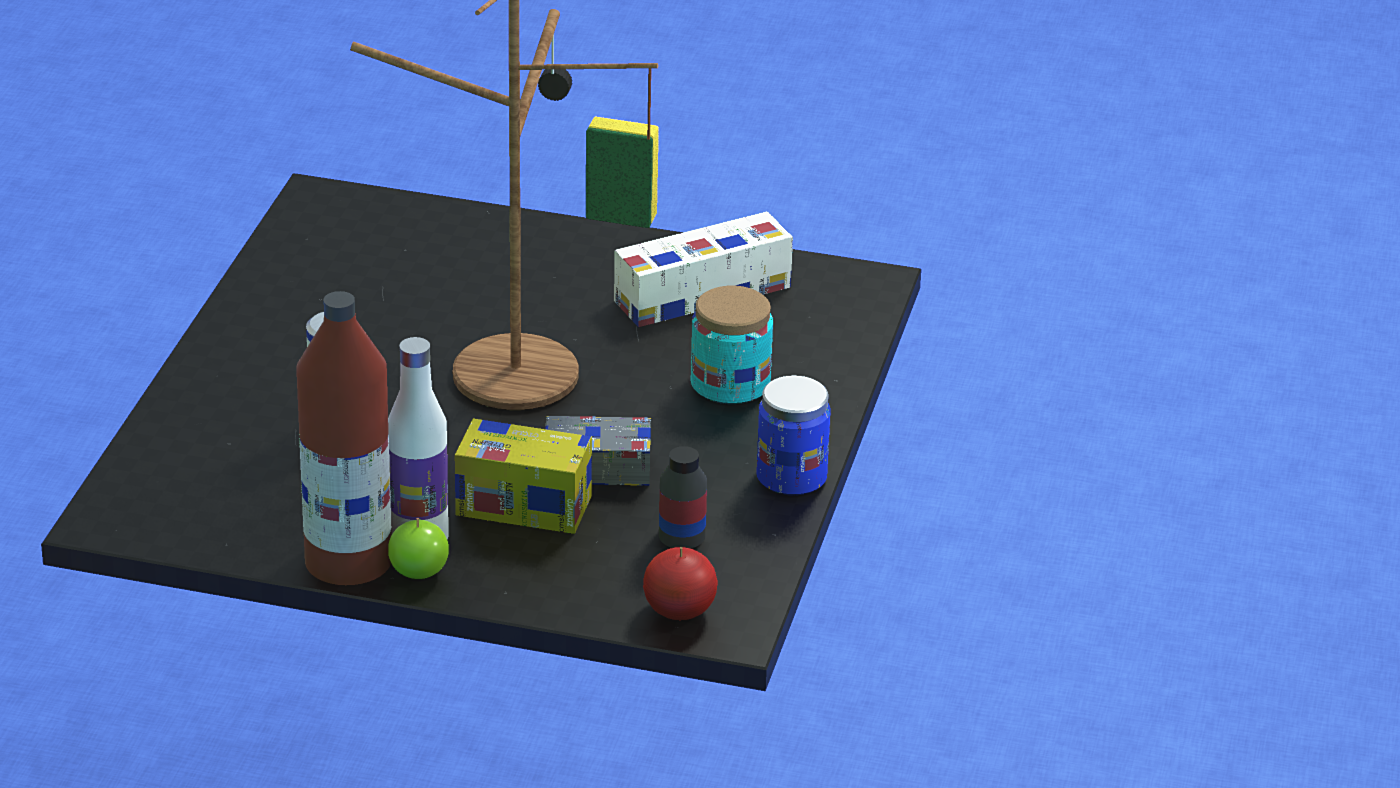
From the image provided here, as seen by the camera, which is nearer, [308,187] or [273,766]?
[308,187]

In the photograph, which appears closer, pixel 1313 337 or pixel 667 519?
pixel 667 519

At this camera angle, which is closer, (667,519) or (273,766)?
(667,519)

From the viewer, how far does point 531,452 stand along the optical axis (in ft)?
12.535

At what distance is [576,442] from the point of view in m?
3.837

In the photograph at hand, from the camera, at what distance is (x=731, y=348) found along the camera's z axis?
13.096ft

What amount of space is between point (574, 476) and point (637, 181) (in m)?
0.328

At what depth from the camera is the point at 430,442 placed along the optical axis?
12.248ft

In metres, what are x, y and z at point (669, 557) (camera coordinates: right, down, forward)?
(-0.030, 0.161, 3.695)

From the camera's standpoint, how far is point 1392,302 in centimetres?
575.7

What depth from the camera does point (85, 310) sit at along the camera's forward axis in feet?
18.545

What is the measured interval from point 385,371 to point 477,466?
203mm

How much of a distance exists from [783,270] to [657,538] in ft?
1.638

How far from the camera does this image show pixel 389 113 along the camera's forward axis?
6.168 m

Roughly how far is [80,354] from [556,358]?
5.440 feet

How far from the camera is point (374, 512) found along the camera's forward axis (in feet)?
12.204

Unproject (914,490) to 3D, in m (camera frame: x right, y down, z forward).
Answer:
(0.304, 0.137, 5.314)
